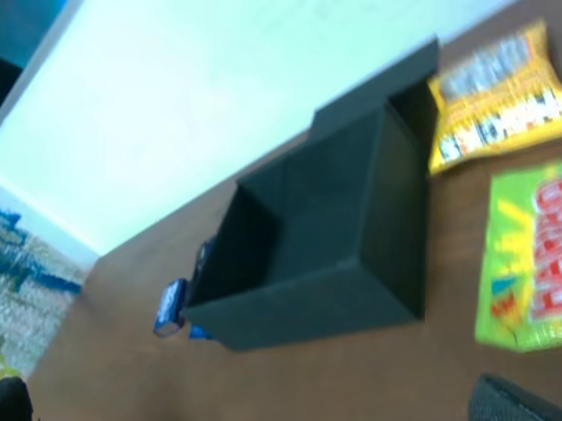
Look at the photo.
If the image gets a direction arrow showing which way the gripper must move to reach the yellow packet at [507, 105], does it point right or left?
right
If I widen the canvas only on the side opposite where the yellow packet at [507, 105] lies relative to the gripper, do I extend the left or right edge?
left
